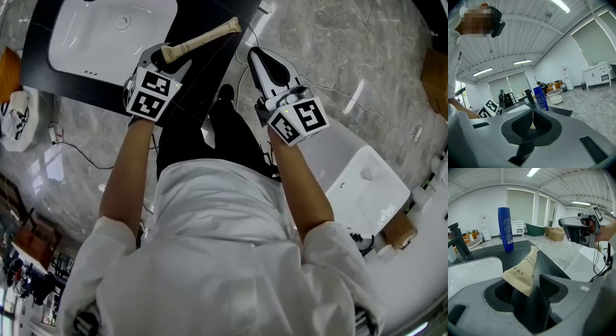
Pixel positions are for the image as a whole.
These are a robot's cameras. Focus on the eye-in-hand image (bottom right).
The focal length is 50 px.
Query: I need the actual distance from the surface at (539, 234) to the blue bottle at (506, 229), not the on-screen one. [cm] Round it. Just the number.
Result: 284
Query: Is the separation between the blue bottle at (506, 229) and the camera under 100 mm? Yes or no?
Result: no
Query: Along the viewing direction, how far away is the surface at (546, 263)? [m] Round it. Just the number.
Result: 0.19
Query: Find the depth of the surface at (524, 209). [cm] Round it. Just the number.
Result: 222
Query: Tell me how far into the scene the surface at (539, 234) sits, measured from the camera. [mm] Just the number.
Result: 2798
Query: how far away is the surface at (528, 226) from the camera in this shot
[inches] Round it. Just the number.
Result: 94
